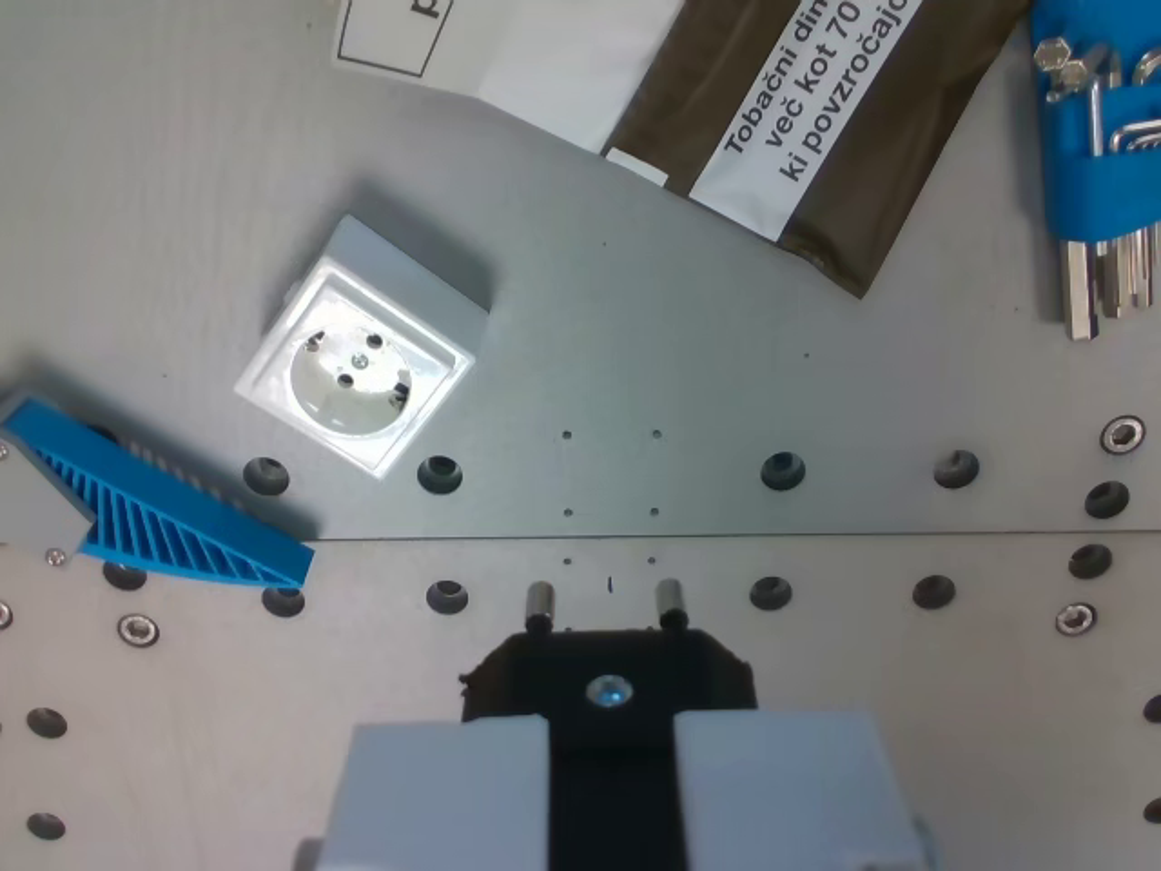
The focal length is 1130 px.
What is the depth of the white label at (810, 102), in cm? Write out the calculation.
True span ≈ 3.3 cm
Endpoints: (760, 72), (845, 123)
Span in the image = √((845 − 760)² + (123 − 72)²) = 99 px
Distance from the camera = focal length × true span / span in the image = 1130 × 3.3 / 99 = 37.7 cm
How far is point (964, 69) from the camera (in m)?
0.35
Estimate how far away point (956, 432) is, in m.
0.44
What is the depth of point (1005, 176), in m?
0.40
